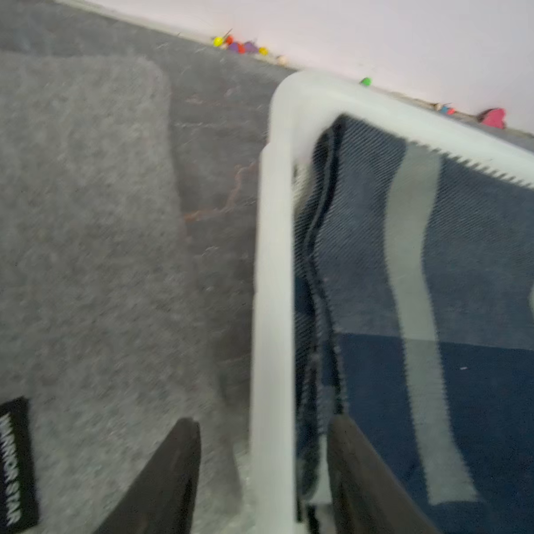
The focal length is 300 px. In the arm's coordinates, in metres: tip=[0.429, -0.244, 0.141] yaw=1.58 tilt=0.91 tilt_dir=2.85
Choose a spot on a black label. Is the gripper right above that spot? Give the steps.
Black label: at (8, 462)
Spot straight below the gripper: (209, 417)
Gap right in the picture ≈ -0.086 m
Gap up in the picture ≈ -0.015 m
Picture right, in the arm's axes = (cos(yaw), sin(yaw)) = (cos(1.58), sin(1.58)) = (-0.009, 1.000)
Picture up, in the arm's axes = (-sin(yaw), cos(yaw)) = (-1.000, -0.009)
Move = gap right · picture right + gap up · picture up = -0.086 · (-0.009, 1.000) + (-0.015) · (-1.000, -0.009) = (0.016, -0.086) m
Goal = tip + move = (0.429, -0.244) + (0.016, -0.086) = (0.445, -0.330) m
Length of the move = √(0.016² + (-0.086)²) = 0.087 m
Lined up (within 0.02 m)? 0.087 ≥ 0.02, so no
